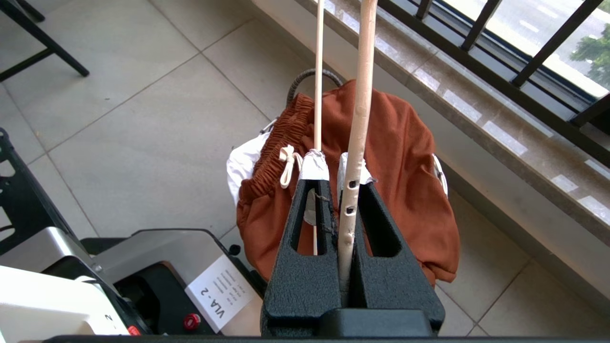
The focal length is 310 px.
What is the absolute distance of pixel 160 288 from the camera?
55.8cm

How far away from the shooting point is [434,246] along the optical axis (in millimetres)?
415

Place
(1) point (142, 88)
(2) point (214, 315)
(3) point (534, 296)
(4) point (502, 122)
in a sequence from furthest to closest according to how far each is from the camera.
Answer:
1. (1) point (142, 88)
2. (3) point (534, 296)
3. (4) point (502, 122)
4. (2) point (214, 315)

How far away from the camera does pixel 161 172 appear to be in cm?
93.4

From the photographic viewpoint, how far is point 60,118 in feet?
3.395

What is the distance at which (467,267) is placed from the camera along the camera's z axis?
0.791 metres

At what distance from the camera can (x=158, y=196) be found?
90.5 centimetres

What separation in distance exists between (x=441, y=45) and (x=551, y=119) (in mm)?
259

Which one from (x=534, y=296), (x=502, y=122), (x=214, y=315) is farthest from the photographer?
(x=534, y=296)

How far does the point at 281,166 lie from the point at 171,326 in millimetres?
343

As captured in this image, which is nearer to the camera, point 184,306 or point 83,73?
point 184,306

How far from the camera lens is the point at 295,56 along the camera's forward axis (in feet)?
3.530

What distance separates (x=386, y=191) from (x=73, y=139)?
3.438ft

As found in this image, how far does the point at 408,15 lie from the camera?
685 mm

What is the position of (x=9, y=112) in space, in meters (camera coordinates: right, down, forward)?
(-1.037, -0.201, 1.057)

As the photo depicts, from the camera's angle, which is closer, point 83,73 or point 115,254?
point 115,254

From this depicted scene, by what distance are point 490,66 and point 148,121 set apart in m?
0.974

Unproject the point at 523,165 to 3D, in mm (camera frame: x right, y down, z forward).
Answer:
(419, -11, 598)

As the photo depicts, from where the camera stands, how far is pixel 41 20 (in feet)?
3.980

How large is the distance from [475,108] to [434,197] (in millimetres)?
312

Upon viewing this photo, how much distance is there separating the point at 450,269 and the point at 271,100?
0.760 metres

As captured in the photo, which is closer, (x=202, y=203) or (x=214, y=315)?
(x=214, y=315)

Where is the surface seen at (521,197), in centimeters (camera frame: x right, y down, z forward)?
(47.5, 5.9, 68.5)
